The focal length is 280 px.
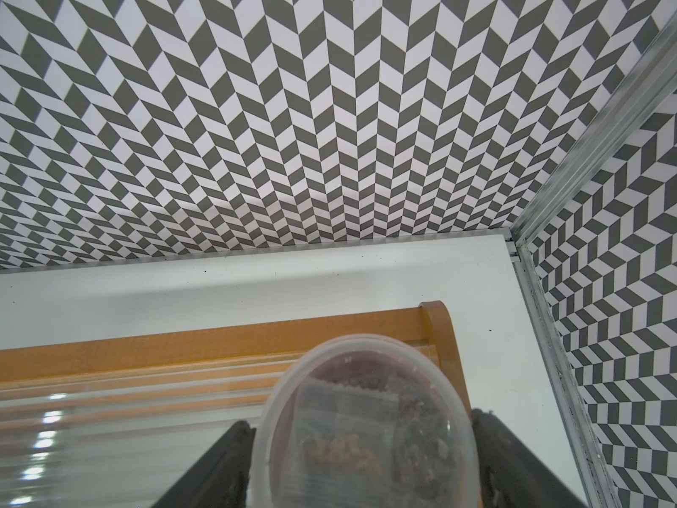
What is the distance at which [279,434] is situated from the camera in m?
0.080

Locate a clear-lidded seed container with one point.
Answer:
[362,422]

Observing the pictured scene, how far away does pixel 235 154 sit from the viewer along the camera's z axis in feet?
1.187

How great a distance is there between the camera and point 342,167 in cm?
39.1

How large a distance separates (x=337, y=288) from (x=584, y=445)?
0.412 metres

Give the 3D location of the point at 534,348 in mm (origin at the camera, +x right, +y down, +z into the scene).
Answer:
(309, 139, 443)

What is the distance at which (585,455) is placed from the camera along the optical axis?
1.239 feet

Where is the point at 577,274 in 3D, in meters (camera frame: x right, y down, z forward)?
(0.359, 0.030, 0.423)

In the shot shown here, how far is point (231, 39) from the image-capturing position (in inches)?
10.03

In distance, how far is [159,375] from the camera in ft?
0.517

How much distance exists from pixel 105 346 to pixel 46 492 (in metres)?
0.407

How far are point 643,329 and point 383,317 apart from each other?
373 millimetres

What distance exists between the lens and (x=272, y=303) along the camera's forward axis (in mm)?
481

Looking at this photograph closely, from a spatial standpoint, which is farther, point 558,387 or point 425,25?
point 558,387

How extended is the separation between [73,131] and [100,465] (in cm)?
40.0

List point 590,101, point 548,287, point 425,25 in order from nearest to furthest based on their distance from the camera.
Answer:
point 425,25
point 590,101
point 548,287

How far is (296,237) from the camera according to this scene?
0.520 m

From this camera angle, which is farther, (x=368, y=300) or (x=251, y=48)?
(x=368, y=300)
